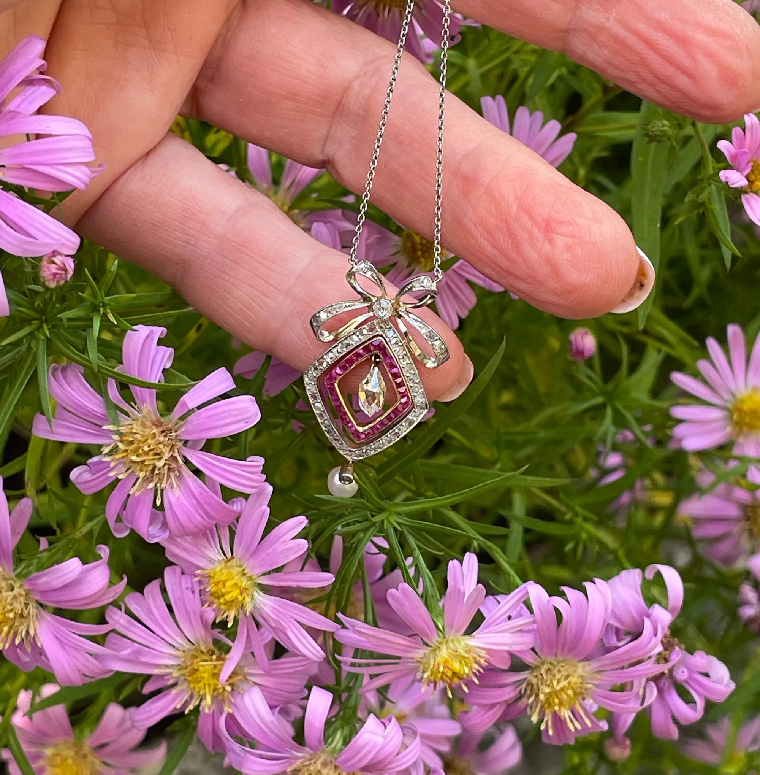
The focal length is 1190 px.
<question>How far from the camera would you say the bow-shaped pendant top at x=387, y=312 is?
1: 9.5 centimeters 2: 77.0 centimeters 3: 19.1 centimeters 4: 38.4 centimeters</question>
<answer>3</answer>
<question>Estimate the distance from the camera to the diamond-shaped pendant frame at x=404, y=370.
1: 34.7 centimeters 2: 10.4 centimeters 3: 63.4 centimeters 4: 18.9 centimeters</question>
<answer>4</answer>
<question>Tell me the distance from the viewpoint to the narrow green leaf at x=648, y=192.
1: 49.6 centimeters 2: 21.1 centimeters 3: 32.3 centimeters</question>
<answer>2</answer>
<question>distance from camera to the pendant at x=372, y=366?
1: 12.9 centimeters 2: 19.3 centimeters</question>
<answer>2</answer>
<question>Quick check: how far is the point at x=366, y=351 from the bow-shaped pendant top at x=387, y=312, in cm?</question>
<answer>0.7 centimeters.</answer>
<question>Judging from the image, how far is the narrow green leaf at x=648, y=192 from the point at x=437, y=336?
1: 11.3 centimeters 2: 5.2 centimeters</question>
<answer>2</answer>
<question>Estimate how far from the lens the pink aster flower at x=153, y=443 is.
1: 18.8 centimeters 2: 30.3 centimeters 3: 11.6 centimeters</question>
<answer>1</answer>
